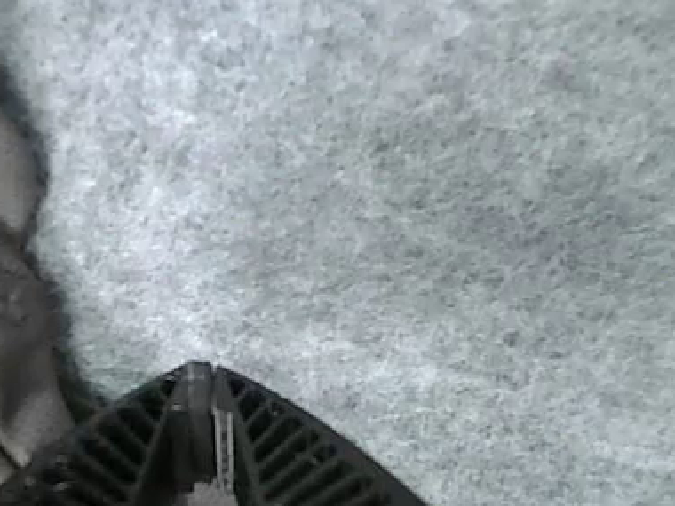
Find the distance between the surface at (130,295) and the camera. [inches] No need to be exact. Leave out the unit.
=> 5
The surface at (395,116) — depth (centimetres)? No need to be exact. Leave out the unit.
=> 12
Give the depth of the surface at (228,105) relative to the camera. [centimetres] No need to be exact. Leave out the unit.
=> 12
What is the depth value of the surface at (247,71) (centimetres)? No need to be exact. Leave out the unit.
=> 12
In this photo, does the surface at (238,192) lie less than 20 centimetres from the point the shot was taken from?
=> yes
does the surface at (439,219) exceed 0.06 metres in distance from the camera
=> yes
